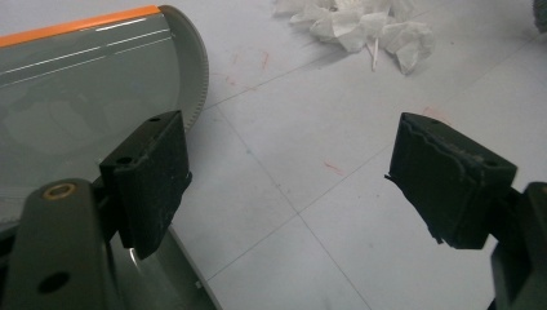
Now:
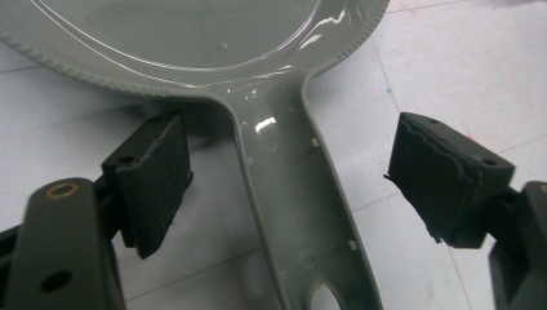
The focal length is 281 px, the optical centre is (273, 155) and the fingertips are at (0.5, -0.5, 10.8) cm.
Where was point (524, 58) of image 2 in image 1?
[354, 94]
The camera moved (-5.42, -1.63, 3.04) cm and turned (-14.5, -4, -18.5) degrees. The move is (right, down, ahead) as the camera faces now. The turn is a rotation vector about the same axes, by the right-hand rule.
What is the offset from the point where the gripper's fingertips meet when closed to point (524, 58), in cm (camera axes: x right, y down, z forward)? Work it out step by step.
Match in image 1: (354, 94)
Lens distortion: small
Corrected for the turn = (354, 94) rotated by (14.5, 4, 18.5) degrees = (412, 49)
Shift in x = 412 - 524 = -112 px
Pixels from centre = 412 - 273 = 139 px
Depth = (focal length · move right - pixels from centre · move ahead) / shift = (281 · (-5.42) - 139 · 3.04) / (-112) = (-1523.02 - 422.56) / (-112) = -1945.58 / (-112) = 17.4 cm
Right of the camera ≈ 15.7 cm
Down from the camera ≈ -6.0 cm
From the fingertips = (right, down, depth) - fingertips = (15.7, -6.0, 17.4) - (0.5, -0.5, 10.8) = (15.2, -5.5, 6.6) cm
Would closing now pinch that exact spot? no
